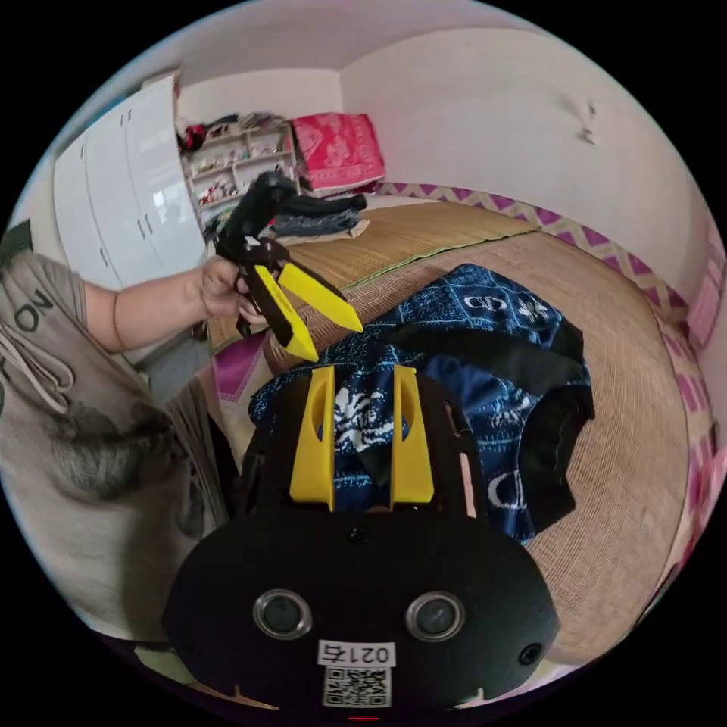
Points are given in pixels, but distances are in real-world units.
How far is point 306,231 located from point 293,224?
2.79 inches

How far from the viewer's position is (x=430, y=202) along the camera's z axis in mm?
1606

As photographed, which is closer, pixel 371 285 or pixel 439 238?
pixel 371 285

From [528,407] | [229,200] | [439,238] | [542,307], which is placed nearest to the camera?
[528,407]

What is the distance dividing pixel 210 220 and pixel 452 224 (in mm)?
2502

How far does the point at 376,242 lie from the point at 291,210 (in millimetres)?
439

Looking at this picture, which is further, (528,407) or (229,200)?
(229,200)

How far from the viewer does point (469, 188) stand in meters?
1.452

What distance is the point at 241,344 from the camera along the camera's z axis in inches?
17.73

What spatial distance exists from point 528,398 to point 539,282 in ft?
1.991

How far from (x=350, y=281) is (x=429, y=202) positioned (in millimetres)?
1795

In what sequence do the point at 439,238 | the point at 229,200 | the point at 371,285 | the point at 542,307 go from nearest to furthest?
the point at 542,307, the point at 371,285, the point at 439,238, the point at 229,200

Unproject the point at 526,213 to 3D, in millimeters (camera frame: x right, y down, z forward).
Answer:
(1356, -1336, 1210)

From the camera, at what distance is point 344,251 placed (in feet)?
2.483

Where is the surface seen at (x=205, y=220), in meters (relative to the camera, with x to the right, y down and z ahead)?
(-1.815, -1.700, 1.663)

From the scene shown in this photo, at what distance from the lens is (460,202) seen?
1608 mm

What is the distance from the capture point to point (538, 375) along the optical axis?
0.273 metres

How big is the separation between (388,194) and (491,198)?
132.5 centimetres

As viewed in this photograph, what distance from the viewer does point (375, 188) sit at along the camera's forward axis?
2201mm

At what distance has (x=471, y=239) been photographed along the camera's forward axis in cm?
82.9

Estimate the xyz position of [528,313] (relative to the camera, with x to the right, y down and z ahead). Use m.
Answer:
(0.375, -0.135, 0.403)

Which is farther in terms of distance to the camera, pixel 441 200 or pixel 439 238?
pixel 441 200

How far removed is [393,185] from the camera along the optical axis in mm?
2029
